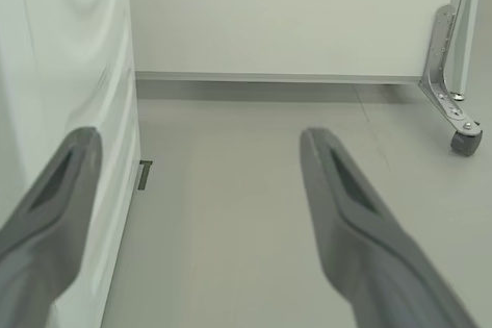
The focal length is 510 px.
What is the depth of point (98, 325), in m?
0.610
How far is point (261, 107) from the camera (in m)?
1.132
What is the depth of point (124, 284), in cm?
71.4
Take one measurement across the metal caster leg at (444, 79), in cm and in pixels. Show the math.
Actual size ≈ 26.3 cm
Edge pixels: (433, 27), (461, 154)
Size in pixels = √((461 − 433)² + (154 − 27)²) = 130 px
